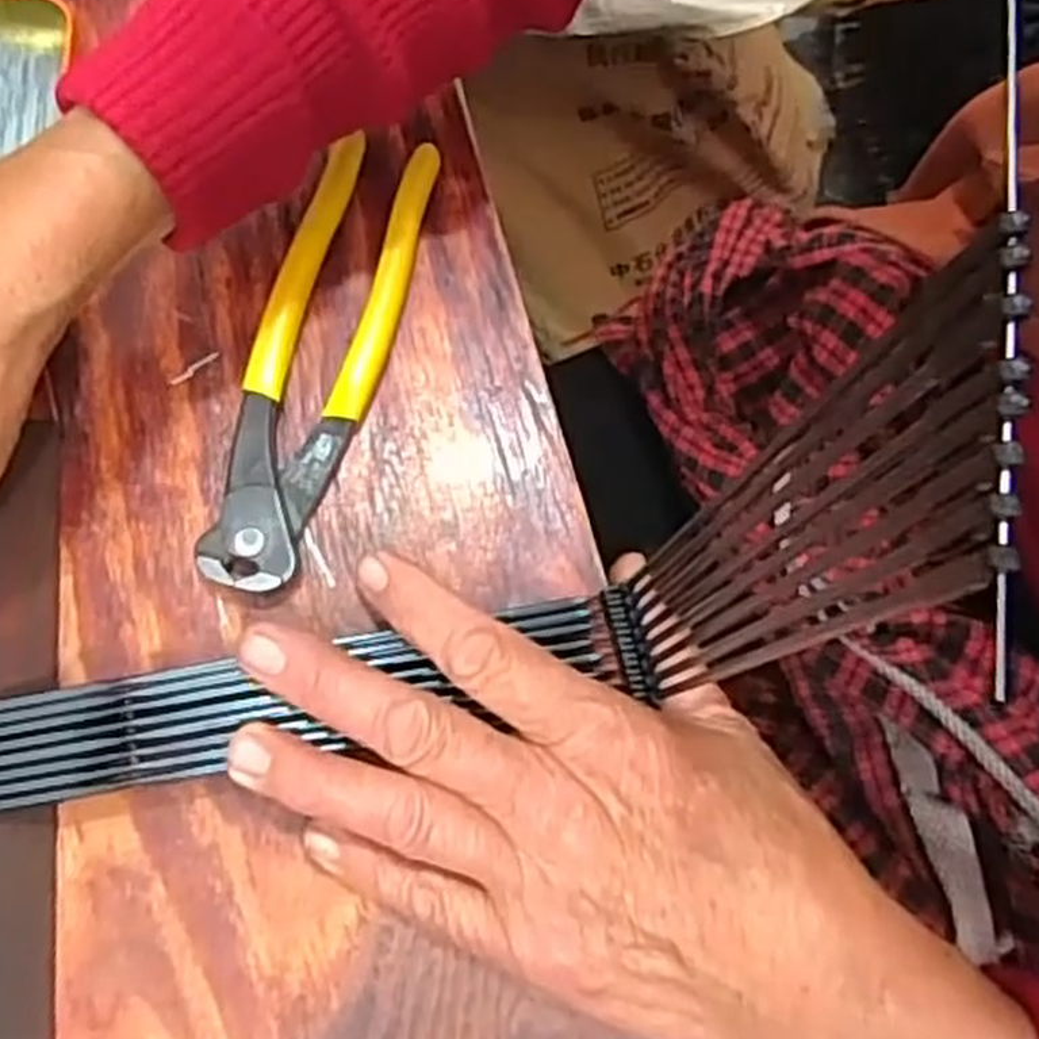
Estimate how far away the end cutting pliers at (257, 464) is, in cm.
34.3
